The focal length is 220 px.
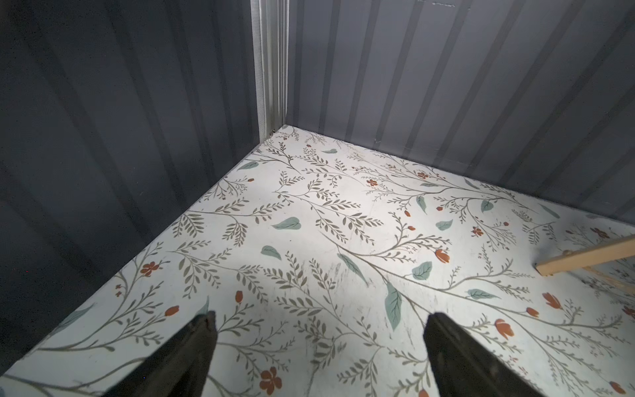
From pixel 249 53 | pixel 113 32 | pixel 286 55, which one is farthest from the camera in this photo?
pixel 286 55

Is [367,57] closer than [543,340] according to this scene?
No

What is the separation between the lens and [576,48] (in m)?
0.272

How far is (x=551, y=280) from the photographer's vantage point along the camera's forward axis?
0.239 metres

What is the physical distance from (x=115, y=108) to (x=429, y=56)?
38.7cm

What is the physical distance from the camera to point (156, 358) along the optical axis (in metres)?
0.069

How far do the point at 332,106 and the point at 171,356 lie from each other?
0.410 metres

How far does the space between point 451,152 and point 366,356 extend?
35.3 cm

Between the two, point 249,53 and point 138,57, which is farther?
point 249,53

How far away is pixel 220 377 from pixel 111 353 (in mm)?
78

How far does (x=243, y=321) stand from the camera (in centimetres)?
17.7

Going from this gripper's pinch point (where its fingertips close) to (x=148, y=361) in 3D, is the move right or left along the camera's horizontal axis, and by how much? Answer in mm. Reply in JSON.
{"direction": "left", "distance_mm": 52}

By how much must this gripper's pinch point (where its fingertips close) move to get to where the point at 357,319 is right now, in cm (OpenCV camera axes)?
(3.4, 4.5, 9.3)

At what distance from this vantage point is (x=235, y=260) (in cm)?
21.5

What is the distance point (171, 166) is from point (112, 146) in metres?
0.068

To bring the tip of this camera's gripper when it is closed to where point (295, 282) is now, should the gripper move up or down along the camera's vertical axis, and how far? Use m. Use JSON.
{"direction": "down", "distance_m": 0.022}

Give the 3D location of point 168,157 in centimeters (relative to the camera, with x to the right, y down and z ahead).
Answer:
(-17.6, -4.6, 26.5)

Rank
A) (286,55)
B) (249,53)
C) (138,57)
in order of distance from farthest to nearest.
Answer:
1. (286,55)
2. (249,53)
3. (138,57)

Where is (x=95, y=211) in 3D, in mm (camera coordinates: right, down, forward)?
(-206, 12, 207)

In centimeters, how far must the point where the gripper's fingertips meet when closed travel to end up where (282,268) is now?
12.3

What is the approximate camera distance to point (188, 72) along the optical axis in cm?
25.8

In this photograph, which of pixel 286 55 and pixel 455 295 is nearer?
pixel 455 295

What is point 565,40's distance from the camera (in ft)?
0.892

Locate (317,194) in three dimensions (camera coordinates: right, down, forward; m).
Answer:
(0.001, -0.006, 0.296)

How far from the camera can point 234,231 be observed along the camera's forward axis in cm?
23.8

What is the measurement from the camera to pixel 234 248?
0.733ft

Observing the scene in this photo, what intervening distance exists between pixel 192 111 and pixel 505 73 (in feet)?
1.388
